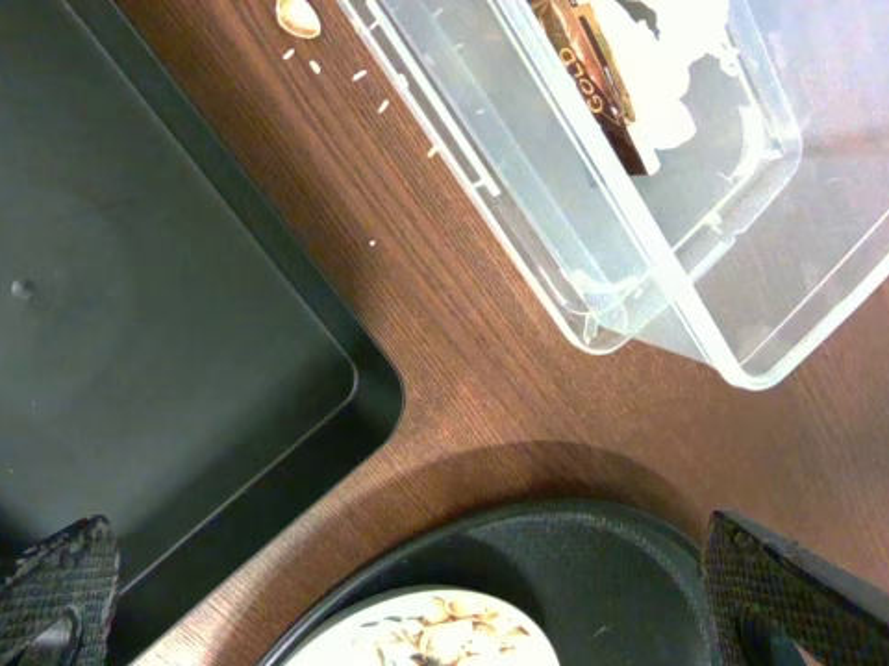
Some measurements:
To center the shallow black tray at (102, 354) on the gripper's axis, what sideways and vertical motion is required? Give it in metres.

Move 0.129 metres left and 0.044 metres down.

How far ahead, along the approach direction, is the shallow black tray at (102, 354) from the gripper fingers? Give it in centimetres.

About 14.8 centimetres along the axis.

